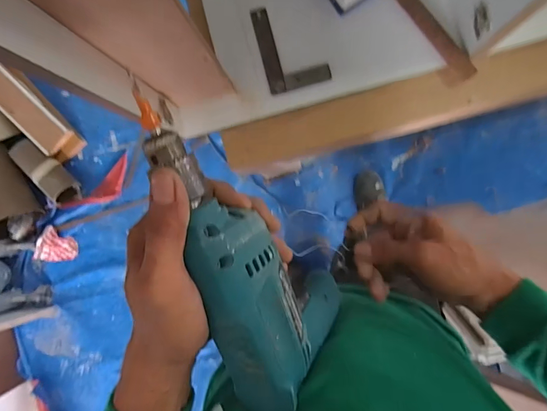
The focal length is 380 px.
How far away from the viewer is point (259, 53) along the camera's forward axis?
2.554 feet

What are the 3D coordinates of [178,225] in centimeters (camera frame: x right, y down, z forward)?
(-5.7, 1.2, 22.6)

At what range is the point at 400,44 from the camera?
0.746m

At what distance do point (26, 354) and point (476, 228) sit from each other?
5.800 ft

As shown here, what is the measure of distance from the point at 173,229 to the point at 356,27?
671 mm

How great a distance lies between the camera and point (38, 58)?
443mm

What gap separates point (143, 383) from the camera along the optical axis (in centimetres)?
25.0

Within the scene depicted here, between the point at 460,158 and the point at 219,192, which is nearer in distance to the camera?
the point at 219,192

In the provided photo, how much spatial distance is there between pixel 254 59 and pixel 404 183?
0.825 meters

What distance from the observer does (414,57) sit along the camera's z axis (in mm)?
752

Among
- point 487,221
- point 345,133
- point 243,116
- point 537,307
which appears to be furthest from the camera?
point 487,221

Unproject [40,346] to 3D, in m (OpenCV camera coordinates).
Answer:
(-0.969, 0.586, 1.578)

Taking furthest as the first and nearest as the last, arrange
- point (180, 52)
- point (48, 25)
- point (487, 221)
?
point (487, 221), point (180, 52), point (48, 25)

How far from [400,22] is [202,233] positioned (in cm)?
68.7

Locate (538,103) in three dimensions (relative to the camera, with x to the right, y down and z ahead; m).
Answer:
(0.909, -0.349, 1.295)

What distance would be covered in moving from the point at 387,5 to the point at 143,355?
0.748 meters

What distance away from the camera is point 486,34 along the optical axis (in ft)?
2.133

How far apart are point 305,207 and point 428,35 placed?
2.584 ft

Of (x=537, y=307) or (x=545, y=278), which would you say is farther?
(x=545, y=278)

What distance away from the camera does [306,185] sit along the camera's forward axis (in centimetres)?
141.9

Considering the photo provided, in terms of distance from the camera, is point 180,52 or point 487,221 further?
point 487,221

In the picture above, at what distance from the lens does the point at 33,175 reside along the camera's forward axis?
1435 mm

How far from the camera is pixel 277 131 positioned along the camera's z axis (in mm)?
820
